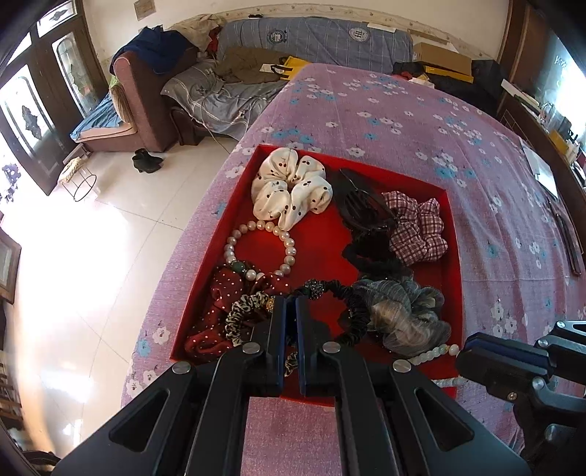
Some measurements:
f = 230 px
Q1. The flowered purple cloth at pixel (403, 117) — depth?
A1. 362 millimeters

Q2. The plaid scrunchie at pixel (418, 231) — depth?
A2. 197 millimeters

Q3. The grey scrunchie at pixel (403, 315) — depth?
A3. 122 millimeters

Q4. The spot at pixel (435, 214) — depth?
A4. 206 millimeters

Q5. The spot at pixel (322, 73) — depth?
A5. 459 millimeters

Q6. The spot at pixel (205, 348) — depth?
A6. 144 millimeters

